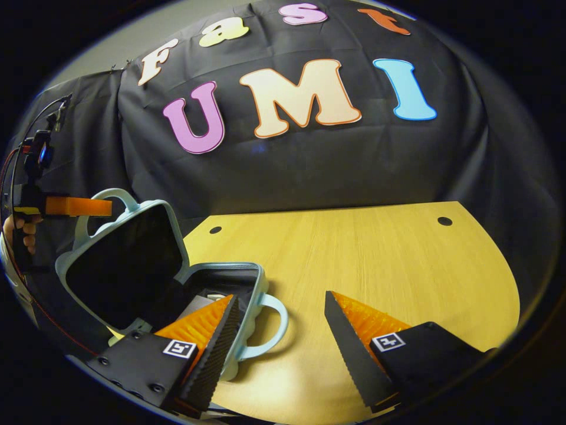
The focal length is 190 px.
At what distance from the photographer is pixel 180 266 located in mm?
393

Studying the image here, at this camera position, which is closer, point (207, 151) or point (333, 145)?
point (333, 145)

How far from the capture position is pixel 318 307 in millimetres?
336

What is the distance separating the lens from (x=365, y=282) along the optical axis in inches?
14.57

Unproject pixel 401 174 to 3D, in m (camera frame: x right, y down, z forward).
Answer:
(0.433, -0.159, 0.579)

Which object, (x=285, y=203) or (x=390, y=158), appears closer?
(x=390, y=158)

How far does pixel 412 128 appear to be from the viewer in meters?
0.489

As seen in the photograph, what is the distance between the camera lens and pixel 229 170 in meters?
0.704

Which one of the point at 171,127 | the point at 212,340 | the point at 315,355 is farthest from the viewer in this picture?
the point at 171,127

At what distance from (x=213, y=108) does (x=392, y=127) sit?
2.136 feet

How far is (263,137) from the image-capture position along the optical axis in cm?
62.0

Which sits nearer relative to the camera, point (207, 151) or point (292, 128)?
point (292, 128)

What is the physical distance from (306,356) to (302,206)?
0.582 meters

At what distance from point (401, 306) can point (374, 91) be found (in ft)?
2.358

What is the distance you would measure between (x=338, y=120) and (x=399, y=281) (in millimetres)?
571

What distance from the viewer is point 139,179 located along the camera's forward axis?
2.615 feet

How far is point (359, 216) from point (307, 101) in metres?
0.487

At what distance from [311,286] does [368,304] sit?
0.454 ft

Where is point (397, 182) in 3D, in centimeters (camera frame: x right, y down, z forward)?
(41.9, -12.9, 59.6)

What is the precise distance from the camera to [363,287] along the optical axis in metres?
0.360

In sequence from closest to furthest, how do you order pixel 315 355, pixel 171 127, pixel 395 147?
1. pixel 315 355
2. pixel 395 147
3. pixel 171 127

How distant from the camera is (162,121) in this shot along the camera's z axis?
0.627 m

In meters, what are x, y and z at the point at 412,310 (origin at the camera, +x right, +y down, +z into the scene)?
(0.263, 0.219, 0.264)
